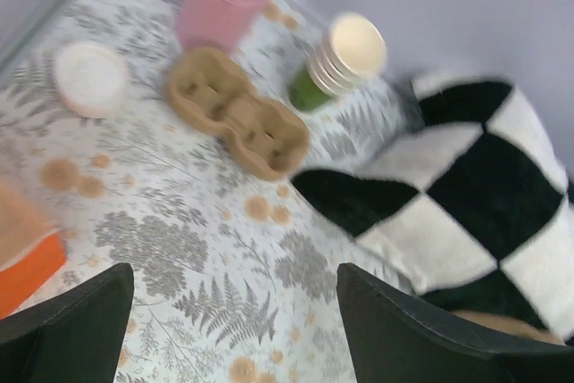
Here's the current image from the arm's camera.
Checking alignment with the white lid near (89, 66): does the arm go left or right?
Left.

What distance along the pointing axis separates the jaws from the white lid near (89, 66)? Roughly is fine.
0.38 m.

